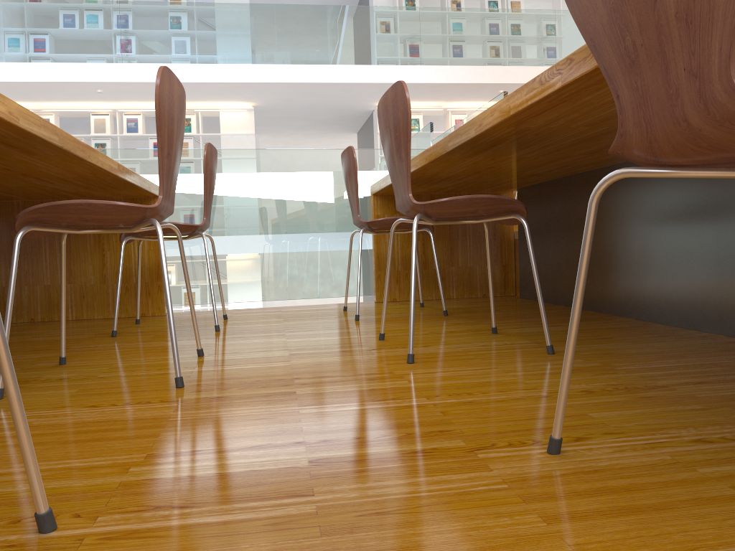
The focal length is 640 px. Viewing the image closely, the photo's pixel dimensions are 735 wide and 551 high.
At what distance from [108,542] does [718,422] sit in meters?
0.85

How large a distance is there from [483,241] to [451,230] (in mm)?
185

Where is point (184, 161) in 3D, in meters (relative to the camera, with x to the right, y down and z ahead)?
(-0.90, -0.56, 3.11)

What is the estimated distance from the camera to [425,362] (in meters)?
1.54

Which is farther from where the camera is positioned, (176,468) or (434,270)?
(434,270)

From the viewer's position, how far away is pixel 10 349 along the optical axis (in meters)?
2.05

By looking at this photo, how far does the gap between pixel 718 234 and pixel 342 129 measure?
31.2ft

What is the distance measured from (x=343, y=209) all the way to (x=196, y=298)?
2.84 ft

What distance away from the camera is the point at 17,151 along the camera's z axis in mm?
1596

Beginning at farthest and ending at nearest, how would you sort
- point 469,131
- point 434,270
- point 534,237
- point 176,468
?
point 434,270, point 534,237, point 469,131, point 176,468

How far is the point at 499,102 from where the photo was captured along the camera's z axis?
1.44 metres

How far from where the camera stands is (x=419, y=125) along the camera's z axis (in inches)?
366

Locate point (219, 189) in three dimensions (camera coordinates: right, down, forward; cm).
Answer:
(-73, -42, 315)

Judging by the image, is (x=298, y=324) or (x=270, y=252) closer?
(x=298, y=324)

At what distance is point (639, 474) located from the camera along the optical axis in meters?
0.76

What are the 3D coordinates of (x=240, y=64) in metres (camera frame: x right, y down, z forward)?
(-1.52, -2.53, 7.65)

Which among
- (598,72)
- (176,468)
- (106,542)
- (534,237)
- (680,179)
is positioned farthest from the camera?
(534,237)

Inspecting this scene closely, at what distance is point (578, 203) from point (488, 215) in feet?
3.32

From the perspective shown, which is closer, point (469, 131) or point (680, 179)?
point (469, 131)

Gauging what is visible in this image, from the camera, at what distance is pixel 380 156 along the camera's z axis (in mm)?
3333

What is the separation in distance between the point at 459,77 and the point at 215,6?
3115 millimetres

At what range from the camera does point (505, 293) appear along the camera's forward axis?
11.1 ft

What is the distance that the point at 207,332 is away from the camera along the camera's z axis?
2.29 metres
